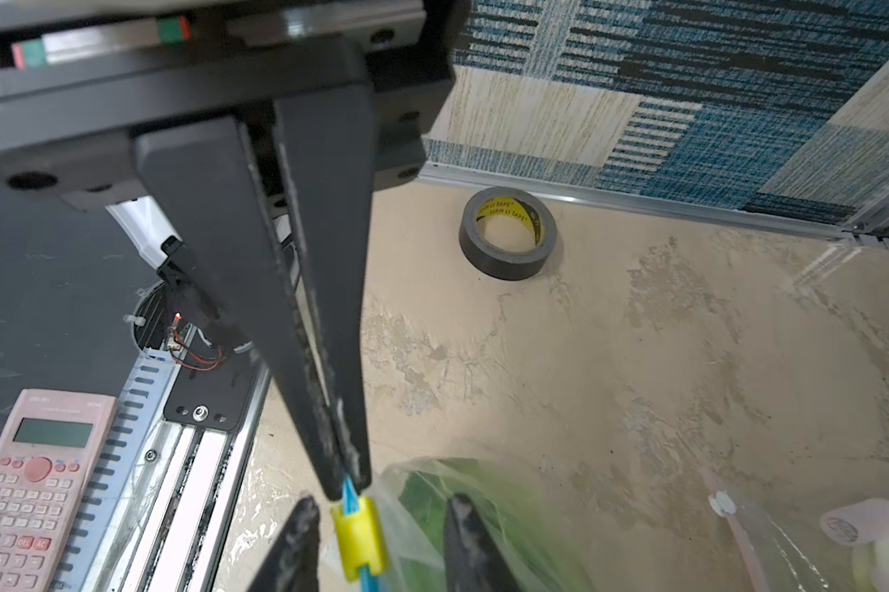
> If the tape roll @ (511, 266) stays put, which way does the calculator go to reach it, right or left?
right
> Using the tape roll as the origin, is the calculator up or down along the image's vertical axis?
down
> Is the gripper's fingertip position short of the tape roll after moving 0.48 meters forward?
no
